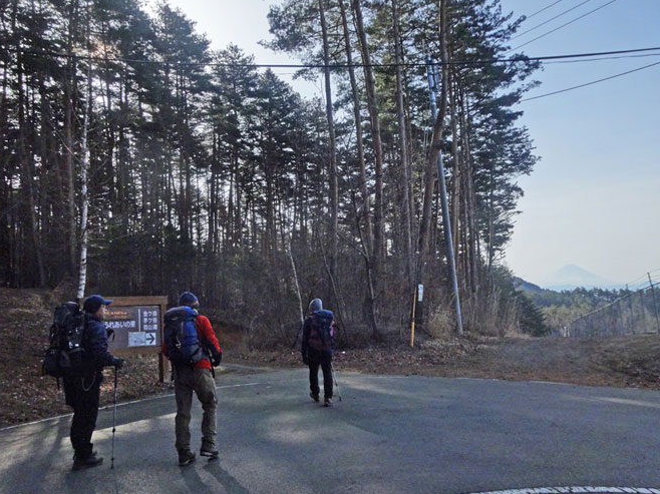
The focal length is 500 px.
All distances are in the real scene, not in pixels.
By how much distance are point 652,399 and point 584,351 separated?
693 cm

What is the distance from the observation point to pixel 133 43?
917 inches

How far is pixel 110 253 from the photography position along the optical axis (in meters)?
30.2

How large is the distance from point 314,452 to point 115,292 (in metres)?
29.0

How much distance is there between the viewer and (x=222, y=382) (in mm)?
12450

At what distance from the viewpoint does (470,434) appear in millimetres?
6558

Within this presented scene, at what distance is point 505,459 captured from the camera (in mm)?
5542

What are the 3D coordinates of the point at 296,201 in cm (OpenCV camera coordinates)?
(-202, -273, 3043)

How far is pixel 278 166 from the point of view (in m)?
33.7

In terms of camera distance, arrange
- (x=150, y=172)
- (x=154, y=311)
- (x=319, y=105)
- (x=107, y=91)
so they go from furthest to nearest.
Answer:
(x=150, y=172) → (x=107, y=91) → (x=319, y=105) → (x=154, y=311)

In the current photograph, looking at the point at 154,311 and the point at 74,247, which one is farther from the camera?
the point at 74,247

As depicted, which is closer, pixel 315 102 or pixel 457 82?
pixel 315 102

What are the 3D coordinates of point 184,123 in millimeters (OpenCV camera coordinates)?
(-9028, -7637, 31274)

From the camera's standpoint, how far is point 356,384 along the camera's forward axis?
10.9 metres

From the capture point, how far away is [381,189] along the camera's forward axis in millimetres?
18872

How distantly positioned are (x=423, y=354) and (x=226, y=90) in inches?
922

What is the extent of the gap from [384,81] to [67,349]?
22.6 metres

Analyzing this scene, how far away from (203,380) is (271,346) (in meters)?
15.5

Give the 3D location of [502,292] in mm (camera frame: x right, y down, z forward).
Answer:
(14795, 3882, 43011)

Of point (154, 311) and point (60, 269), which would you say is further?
point (60, 269)

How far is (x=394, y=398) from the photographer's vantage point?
913 centimetres

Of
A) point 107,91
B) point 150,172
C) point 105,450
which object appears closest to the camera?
point 105,450

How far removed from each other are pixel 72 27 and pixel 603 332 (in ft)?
92.5
